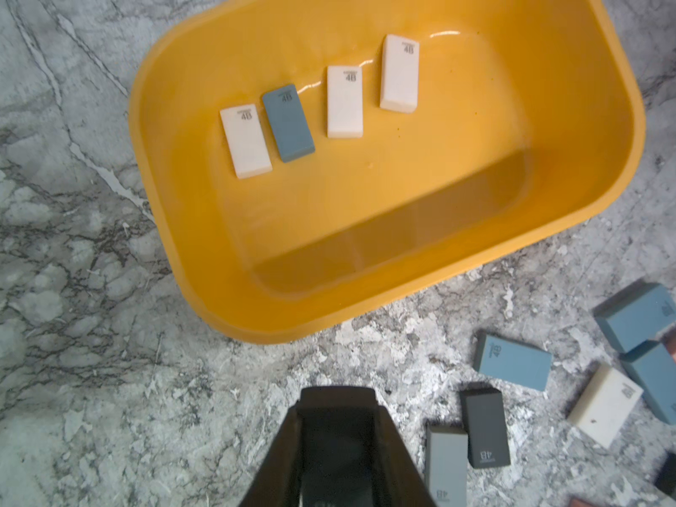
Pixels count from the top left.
**Question:** distance from camera to point (412, 232)?
**Answer:** roughly 19.8 cm

**Question:** distance from camera to point (219, 468)?
**Answer:** roughly 19.0 cm

**Question:** distance from camera to point (500, 69)?
**Answer:** roughly 20.3 cm

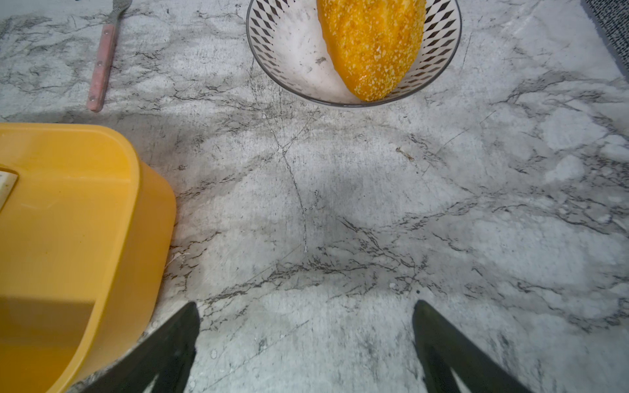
**Question:** distance from camera to point (185, 130)?
**Answer:** roughly 23.5 cm

**Question:** distance from camera to point (259, 284)?
**Answer:** roughly 18.3 cm

**Question:** distance from camera to point (541, 278)?
**Answer:** roughly 17.2 cm

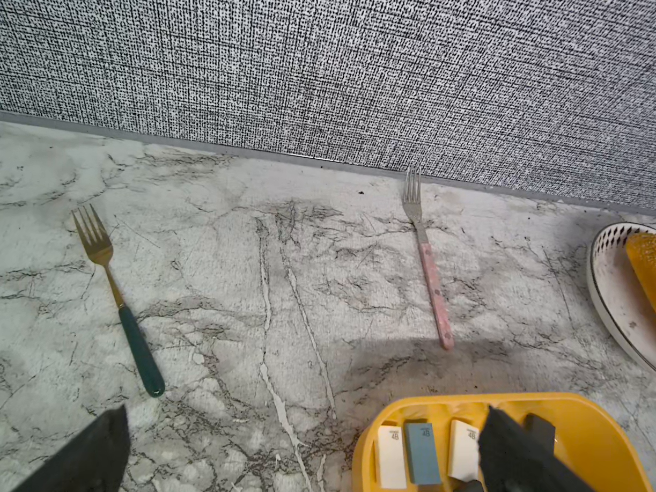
**Question:** distance from camera to point (66, 463)?
**Answer:** roughly 7.0 cm

**Question:** distance from camera to point (389, 274)?
**Answer:** roughly 41.7 cm

**Question:** distance from camera to point (167, 360)?
**Answer:** roughly 31.8 cm

